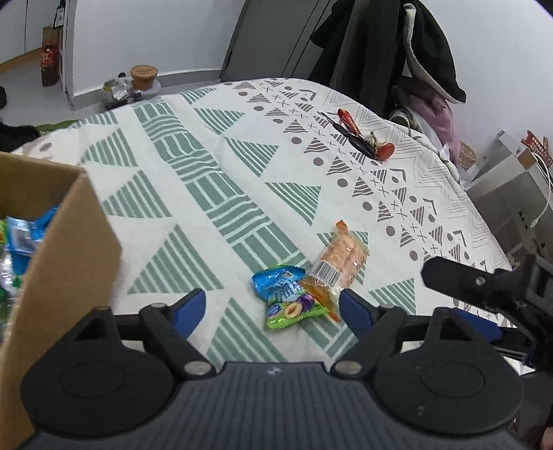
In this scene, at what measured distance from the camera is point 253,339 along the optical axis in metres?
0.181

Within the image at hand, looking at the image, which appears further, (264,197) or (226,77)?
(226,77)

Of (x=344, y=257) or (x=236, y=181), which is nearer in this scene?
(x=344, y=257)

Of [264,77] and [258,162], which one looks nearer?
[258,162]

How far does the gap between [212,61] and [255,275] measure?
4.939ft

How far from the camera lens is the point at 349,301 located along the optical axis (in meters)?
0.126

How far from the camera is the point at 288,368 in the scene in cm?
6.0

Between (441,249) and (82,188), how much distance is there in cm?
42.6

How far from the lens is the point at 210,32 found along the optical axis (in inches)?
41.63

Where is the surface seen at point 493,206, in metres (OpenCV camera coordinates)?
(0.775, -0.083, 0.651)

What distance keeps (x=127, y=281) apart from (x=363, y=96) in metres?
0.626

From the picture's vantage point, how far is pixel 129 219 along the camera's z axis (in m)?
0.204

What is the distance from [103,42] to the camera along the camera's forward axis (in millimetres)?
703

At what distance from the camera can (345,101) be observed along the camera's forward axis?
0.490m

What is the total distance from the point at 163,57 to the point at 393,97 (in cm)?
110.3

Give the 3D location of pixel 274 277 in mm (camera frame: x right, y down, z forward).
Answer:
(2, 37, 201)

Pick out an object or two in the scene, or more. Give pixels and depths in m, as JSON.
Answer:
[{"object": "cardboard box", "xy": [65, 249], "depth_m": 0.091}, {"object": "dark coat", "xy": [425, 52], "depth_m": 0.466}, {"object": "grey door", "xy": [273, 35], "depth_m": 1.037}, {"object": "round wooden-lidded container", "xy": [143, 74], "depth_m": 0.889}]

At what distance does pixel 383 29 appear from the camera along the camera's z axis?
41.8 centimetres
